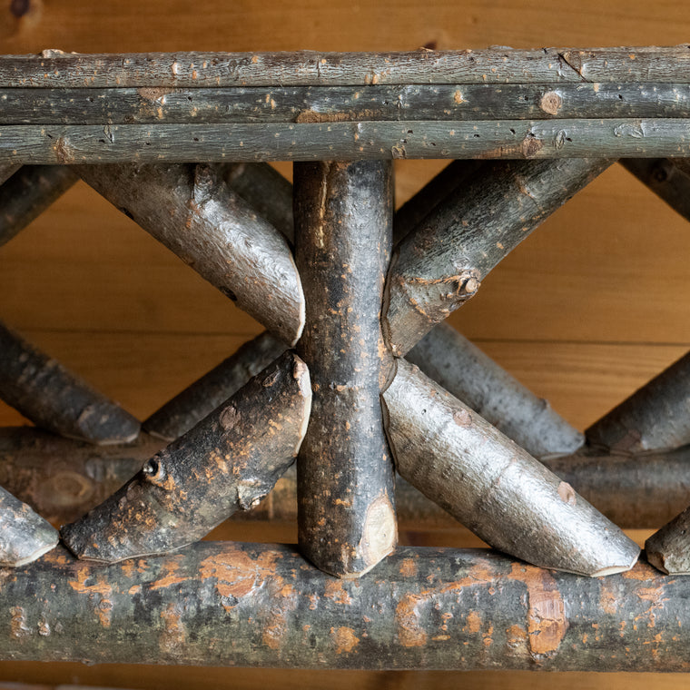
**Question:** What's the camera depth reading for the poplar log @ 345,364? (Unit: centimetres) Format: JSON
**Answer:** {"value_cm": 75.7}

**Question:** Would a 7 centimeters slot accommodate the poplar log @ 345,364 widthwise? Format: JSON
**Answer:** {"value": true}

**Question:** Give an estimate of the overall length of the poplar log @ 345,364. (Unit: centimetres) Format: JSON
**Answer:** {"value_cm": 23.5}

